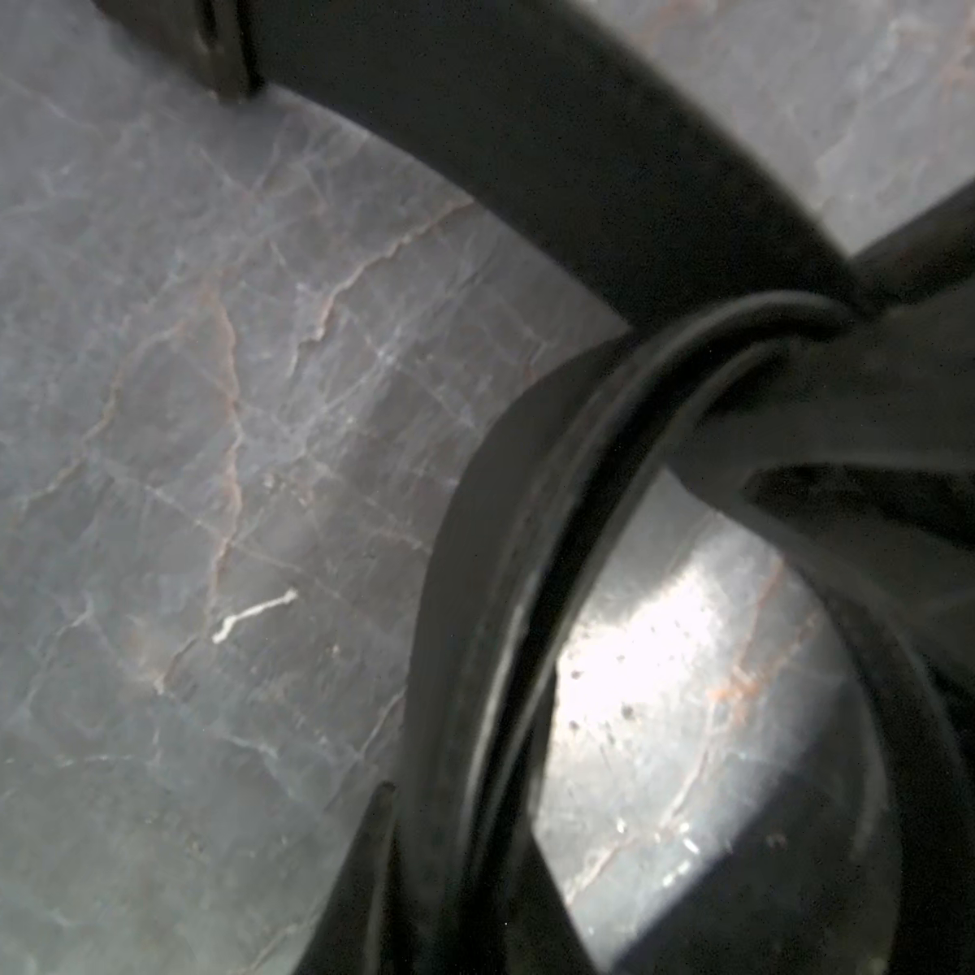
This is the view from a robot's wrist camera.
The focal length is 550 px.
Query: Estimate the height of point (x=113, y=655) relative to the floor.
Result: It's 0.0 cm up.
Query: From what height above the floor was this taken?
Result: The camera is at 9.5 cm.
